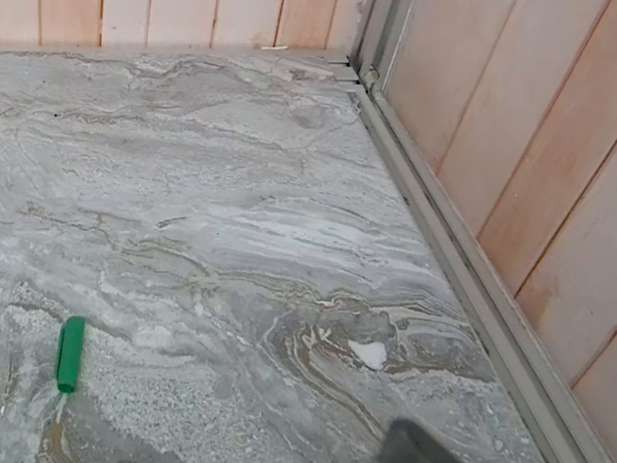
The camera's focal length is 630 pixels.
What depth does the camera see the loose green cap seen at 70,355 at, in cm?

36.6

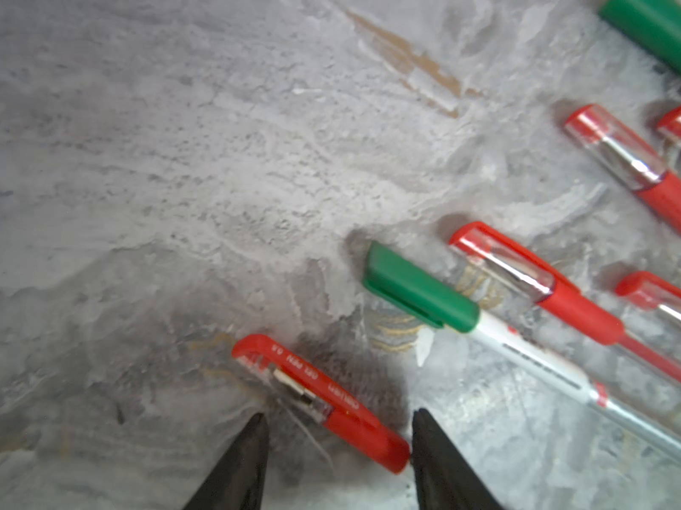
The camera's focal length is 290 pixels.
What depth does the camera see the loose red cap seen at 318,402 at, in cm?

9.2

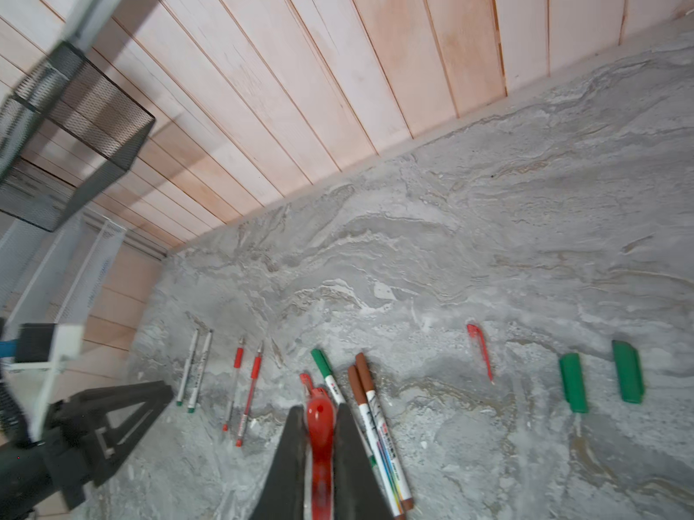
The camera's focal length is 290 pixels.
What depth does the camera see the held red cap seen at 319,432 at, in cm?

7.9

